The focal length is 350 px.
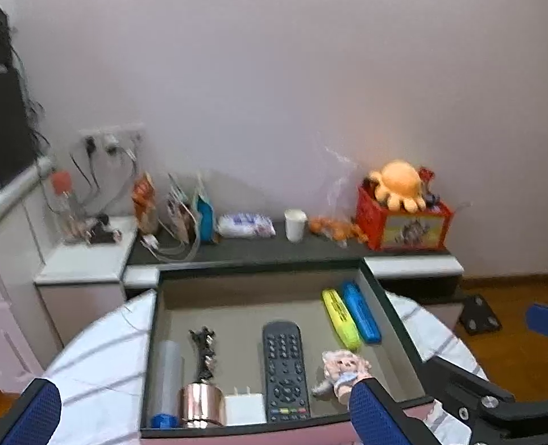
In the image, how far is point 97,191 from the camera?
117.4cm

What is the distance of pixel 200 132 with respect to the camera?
1160 millimetres

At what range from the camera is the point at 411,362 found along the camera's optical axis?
0.333m

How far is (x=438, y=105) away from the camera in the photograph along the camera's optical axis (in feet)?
4.018

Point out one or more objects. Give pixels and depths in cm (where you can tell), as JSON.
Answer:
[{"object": "white charger", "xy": [245, 410], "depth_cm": 29.2}, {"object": "small doll", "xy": [343, 369], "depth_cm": 32.3}, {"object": "black remote", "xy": [284, 369], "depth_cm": 34.6}, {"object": "clear tube", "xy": [167, 378]}, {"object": "low cabinet", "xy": [296, 248], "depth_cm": 117.8}, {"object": "copper cup", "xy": [202, 403], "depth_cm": 27.2}]

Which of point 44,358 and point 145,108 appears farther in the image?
point 145,108

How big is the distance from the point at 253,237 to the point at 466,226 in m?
1.038

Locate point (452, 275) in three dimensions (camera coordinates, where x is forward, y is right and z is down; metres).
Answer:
(1.152, 0.661, 0.163)

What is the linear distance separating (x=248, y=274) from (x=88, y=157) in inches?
37.58

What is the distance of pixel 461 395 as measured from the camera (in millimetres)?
113

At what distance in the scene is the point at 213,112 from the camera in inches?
44.70

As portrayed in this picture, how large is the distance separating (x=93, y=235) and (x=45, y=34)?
0.754 metres

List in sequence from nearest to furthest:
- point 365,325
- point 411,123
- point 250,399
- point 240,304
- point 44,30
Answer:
point 250,399 < point 365,325 < point 240,304 < point 44,30 < point 411,123

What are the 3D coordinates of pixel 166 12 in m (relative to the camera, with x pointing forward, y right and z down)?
(0.956, -0.300, -0.701)

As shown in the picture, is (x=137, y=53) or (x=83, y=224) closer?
(x=137, y=53)

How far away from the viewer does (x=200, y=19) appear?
3.241 feet

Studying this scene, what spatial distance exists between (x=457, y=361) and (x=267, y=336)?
256 millimetres

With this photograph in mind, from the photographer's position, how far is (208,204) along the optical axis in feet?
3.629
